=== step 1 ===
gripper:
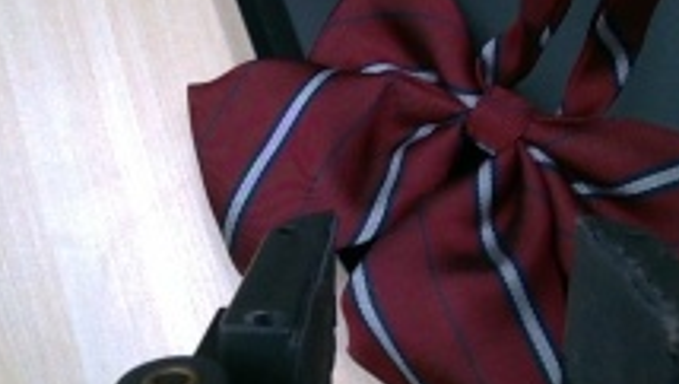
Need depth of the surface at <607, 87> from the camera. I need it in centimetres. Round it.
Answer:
18 cm
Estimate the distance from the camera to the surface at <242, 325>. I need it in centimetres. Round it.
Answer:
7 cm
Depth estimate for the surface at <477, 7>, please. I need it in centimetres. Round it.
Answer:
23 cm
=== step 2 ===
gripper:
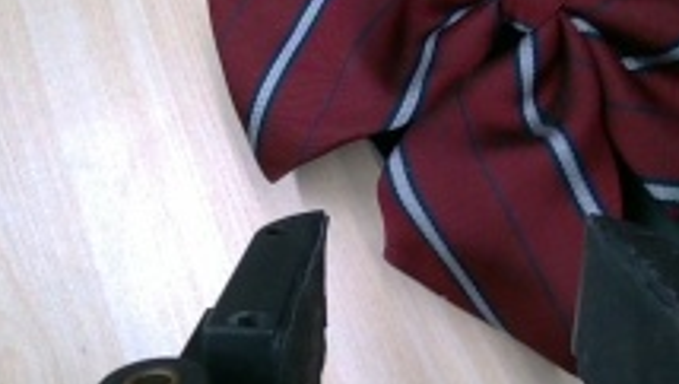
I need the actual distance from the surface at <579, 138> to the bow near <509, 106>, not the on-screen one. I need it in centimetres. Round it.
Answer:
2 cm
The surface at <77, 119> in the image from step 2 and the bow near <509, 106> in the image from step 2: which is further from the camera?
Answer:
The surface at <77, 119> in the image from step 2
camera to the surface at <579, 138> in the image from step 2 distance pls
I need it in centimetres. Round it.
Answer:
16 cm
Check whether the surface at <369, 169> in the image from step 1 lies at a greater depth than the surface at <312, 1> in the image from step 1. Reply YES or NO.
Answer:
NO
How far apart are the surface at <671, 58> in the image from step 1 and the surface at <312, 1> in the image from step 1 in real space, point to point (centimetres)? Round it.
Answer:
12 cm
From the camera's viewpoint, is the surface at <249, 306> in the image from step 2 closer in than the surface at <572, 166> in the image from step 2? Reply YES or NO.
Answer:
YES
